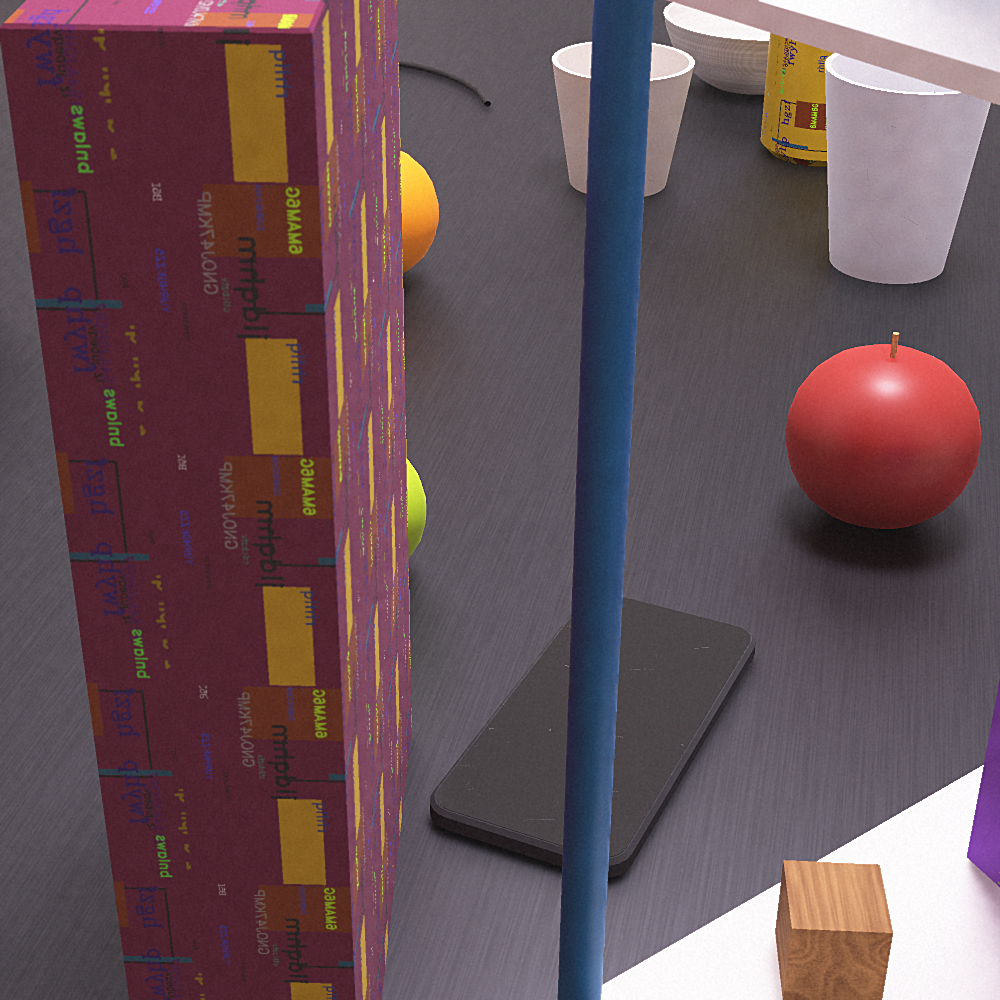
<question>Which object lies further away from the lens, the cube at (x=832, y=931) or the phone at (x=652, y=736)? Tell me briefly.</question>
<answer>It would be the phone.</answer>
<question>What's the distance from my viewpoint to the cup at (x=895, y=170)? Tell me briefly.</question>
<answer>It's roughly 916 millimetres from the lens.</answer>
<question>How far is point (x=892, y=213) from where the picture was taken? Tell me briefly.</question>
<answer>The depth is 930 millimetres.</answer>
